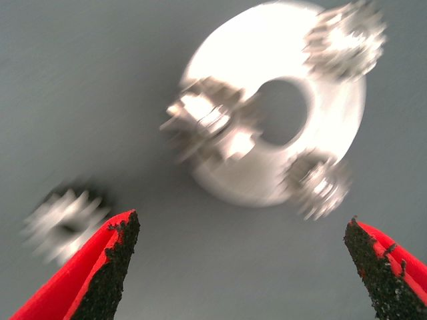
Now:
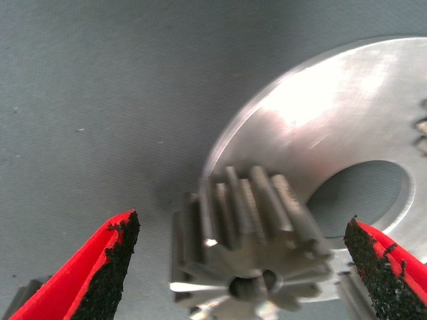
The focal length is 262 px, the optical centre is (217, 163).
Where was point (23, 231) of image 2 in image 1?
[59, 129]
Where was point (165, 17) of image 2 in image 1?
out of view
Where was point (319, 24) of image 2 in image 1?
out of view
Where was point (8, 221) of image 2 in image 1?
[50, 120]
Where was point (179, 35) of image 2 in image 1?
out of view
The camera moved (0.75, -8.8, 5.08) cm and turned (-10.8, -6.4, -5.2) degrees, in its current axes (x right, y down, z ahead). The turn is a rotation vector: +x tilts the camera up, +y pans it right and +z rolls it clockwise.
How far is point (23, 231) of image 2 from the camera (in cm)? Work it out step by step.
In image 1: (59, 129)
Lens distortion: small
Corrected for the turn = (59, 129) rotated by (10.8, 6.4, 5.2) degrees = (96, 68)
Parallax in y = 68 - 231 = -163 px
Pixels from centre = 68 - 163 = -95 px
Depth = (focal length * move down - pixels from centre * move ahead) / parallax = (262 * (-8.8) - (-95) * 5.08) / (-163) = (-2305.6 - (-482.6)) / (-163) = -1823 / (-163) = 11.2 cm
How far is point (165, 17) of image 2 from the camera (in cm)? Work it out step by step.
In image 1: out of view, so can't triangulate
Depth ~ 7.6 cm
